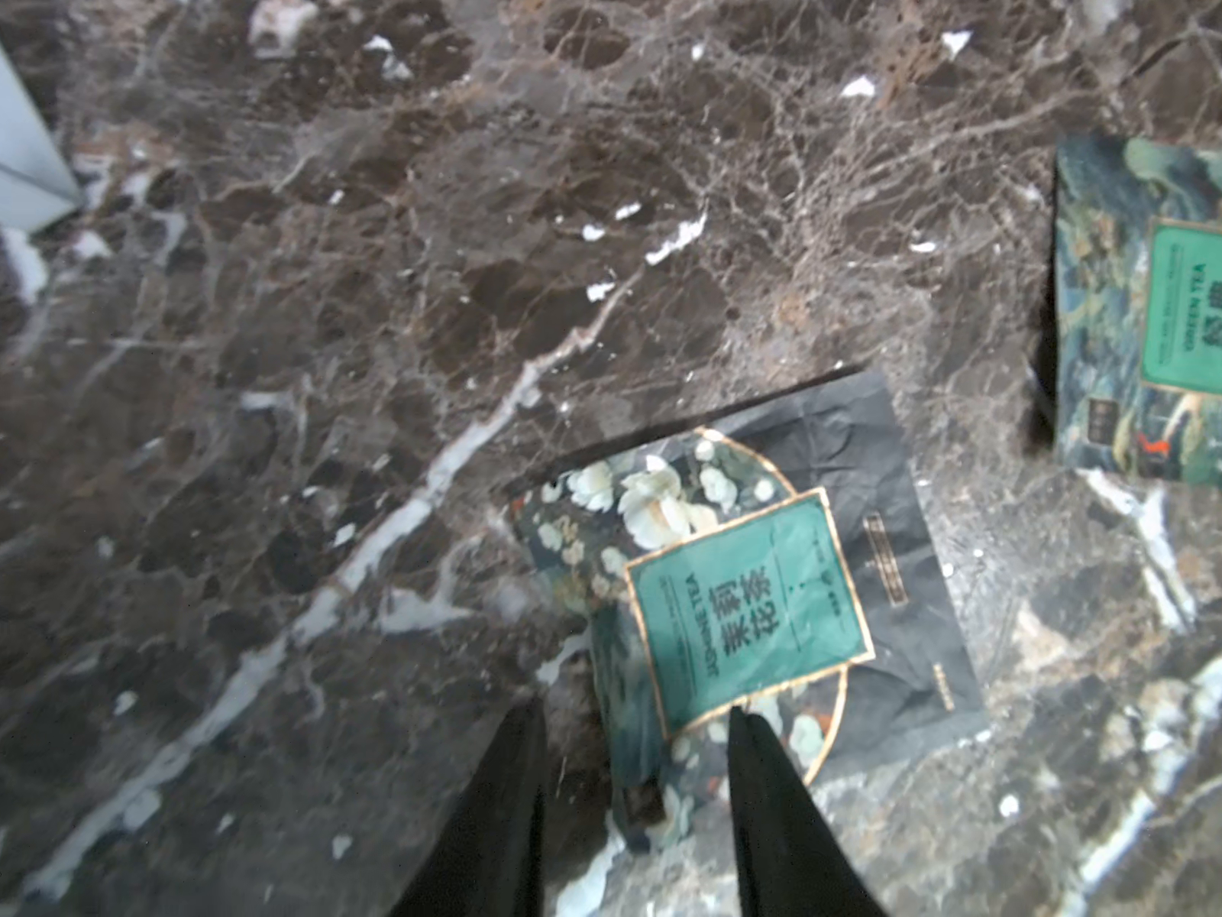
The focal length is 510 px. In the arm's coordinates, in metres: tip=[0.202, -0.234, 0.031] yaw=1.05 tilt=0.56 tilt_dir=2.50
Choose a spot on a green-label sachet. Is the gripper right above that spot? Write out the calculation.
Green-label sachet: pixel (748, 602)
Where the gripper would land: (652, 701)
Error right in the picture ≈ 0.021 m
Error up in the picture ≈ 0.020 m
Picture right, in the arm's axes = (cos(yaw), sin(yaw)) = (cos(1.05), sin(1.05)) = (0.498, 0.867)
Picture up, in the arm's axes = (-sin(yaw), cos(yaw)) = (-0.867, 0.498)
Move = error right × picture right + error up × picture up = 0.021 × (0.498, 0.867) + 0.020 × (-0.867, 0.498) = (-0.007, 0.028) m
Goal = tip + move = (0.202, -0.234) + (-0.007, 0.028) = (0.195, -0.206) m
Distance to move = √((-0.007)² + 0.028²) = 0.029 m
Lined up (within 0.02 m)? 0.029 ≥ 0.02, so no
